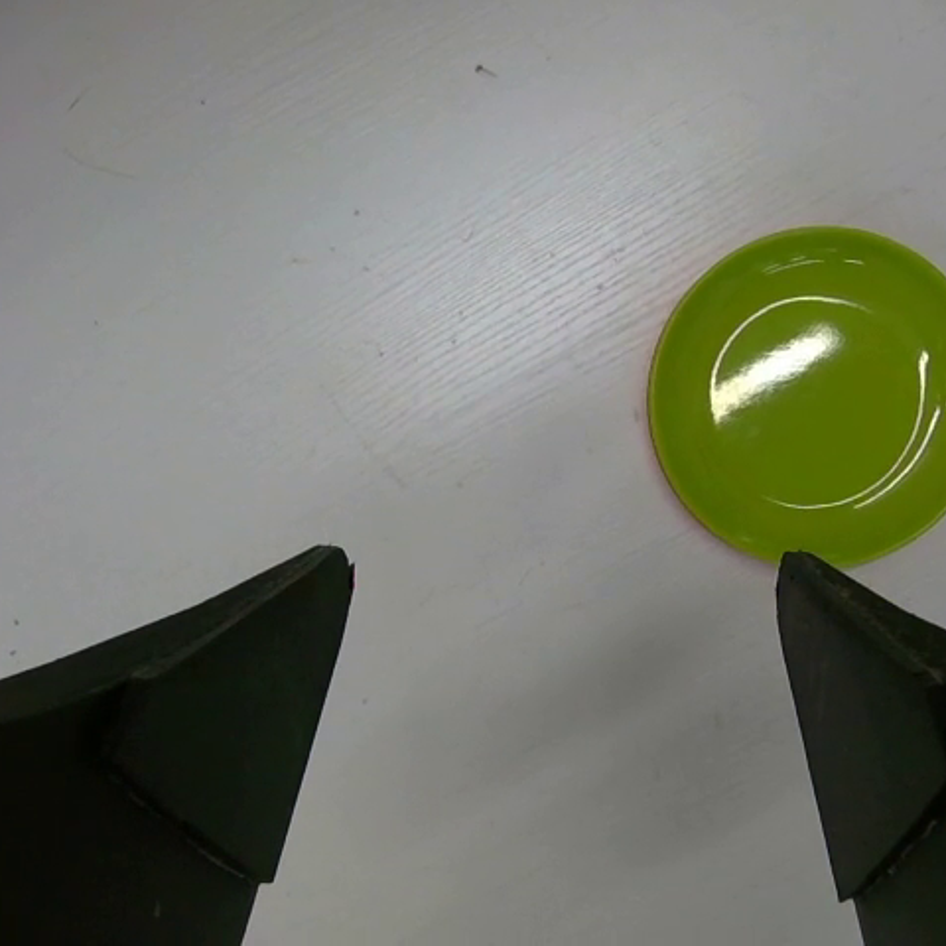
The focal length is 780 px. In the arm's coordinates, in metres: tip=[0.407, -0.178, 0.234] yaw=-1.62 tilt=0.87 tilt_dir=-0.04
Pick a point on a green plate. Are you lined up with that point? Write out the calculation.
Green plate: at (822, 373)
Where the gripper would land if lowered vertically: (580, 508)
Error right in the image ≈ 0.112 m
Error up in the image ≈ 0.063 m
Image right, in the arm's axes = (cos(yaw), sin(yaw)) = (cos(-1.62), sin(-1.62)) = (-0.049, -0.999)
Image up, in the arm's axes = (-sin(yaw), cos(yaw)) = (0.999, -0.049)
Move = error right * image right + error up * image up = 0.112 * (-0.049, -0.999) + 0.063 * (0.999, -0.049) = (0.057, -0.115) m
Goal = tip + move = (0.407, -0.178) + (0.057, -0.115) = (0.464, -0.293) m
Distance to move = sqrt(0.057^2 + (-0.115)^2) = 0.128 m
Lined up (within 0.02 m)? 0.128 >= 0.02, so no
